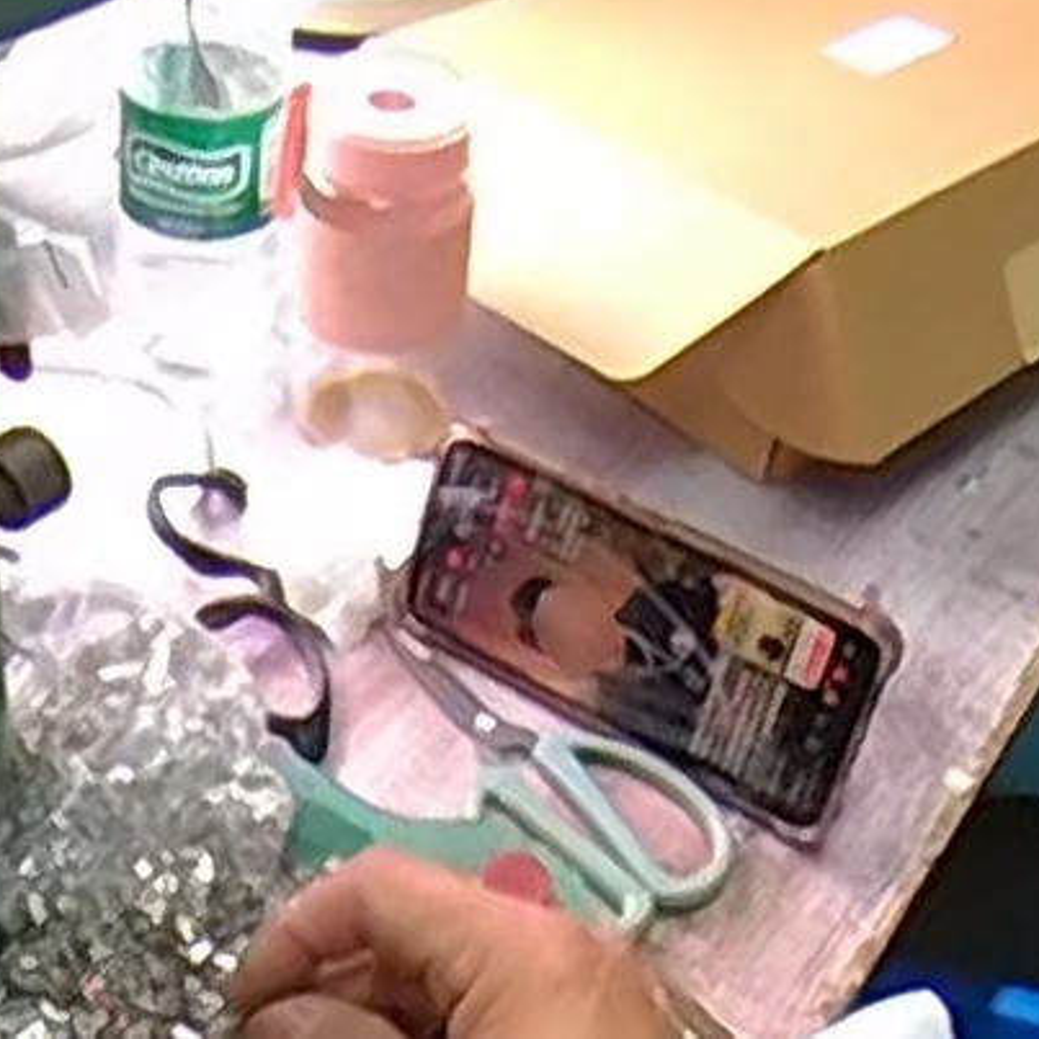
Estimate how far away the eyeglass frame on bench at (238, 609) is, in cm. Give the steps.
Edges: (169, 473), (323, 762)
True size across the view ≈ 11.4 cm
Size in pixels = √((323 − 169)² + (762 − 473)²) = 327 px
Focal length ≈ 1830 px
Distance from the camera = focal length × true size / size in pixels = 1830 × 11.4 / 327 = 63.8 cm
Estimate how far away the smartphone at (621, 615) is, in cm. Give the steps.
Edges: (416, 538), (862, 740)
True size across the view ≈ 16.1 cm
Size in pixels = √((862 − 416)² + (740 − 538)²) = 490 px
Distance from the camera = focal length × true size / size in pixels = 1830 × 16.1 / 490 = 60.1 cm
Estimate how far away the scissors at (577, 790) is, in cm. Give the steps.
Edges: (392, 621), (666, 913)
True size across the view ≈ 13.2 cm
Size in pixels = √((666 − 392)² + (913 − 621)²) = 400 px
Distance from the camera = focal length × true size / size in pixels = 1830 × 13.2 / 400 = 60.4 cm
